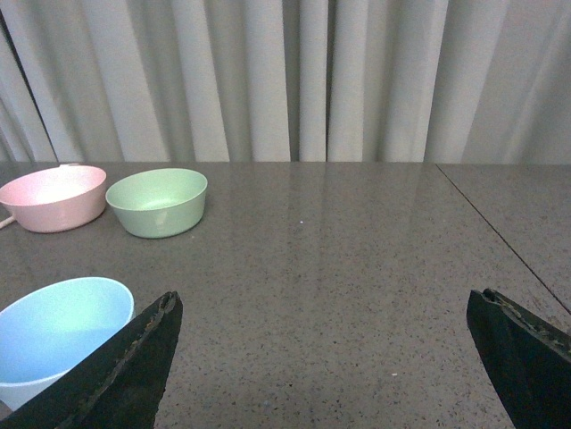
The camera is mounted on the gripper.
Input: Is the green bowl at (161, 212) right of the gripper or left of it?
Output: left
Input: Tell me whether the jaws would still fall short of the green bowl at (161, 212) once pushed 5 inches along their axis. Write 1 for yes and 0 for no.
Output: 1
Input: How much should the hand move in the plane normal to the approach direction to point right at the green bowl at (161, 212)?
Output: 5.7 inches left, 4.6 inches down
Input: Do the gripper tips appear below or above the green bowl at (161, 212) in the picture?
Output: below
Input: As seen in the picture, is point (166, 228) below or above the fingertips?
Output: above
